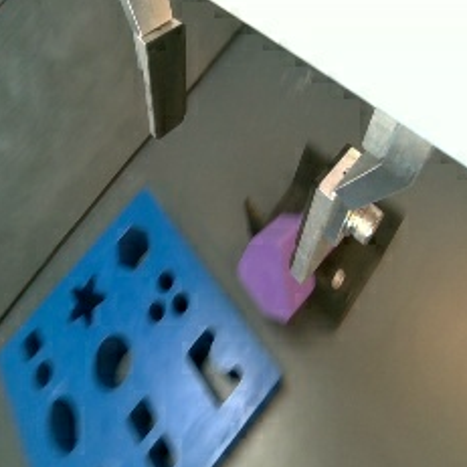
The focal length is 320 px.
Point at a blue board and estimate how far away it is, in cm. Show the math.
Location: (136, 377)
Opposite edges: (45, 302), (221, 458)
Apparent size = sqrt((221 - 45)^2 + (458 - 302)^2) = 235 px
Physical size: about 23.9 cm
Distance from the camera = focal length * physical size / apparent size = 320 * 23.9 / 235 = 32.5 cm
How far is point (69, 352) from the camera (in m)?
0.341
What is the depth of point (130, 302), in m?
0.343
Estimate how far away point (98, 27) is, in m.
0.429
